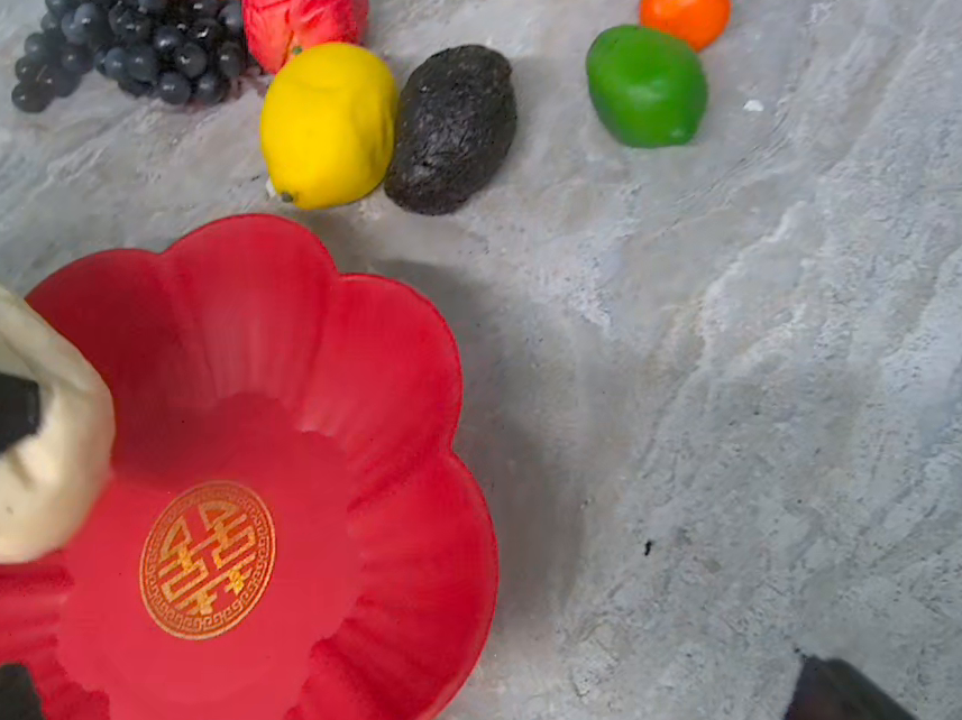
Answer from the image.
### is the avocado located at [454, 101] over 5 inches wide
No.

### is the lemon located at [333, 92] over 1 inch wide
Yes.

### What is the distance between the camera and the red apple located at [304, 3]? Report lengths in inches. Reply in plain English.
Its depth is about 15.6 inches.

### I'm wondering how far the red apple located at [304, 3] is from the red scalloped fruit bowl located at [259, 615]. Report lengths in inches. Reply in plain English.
Estimated: 10.9 inches.

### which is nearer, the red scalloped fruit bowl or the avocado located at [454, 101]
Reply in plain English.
The red scalloped fruit bowl sits closer.

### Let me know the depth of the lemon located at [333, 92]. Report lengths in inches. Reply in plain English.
Roughly 14.1 inches from the viewpoint.

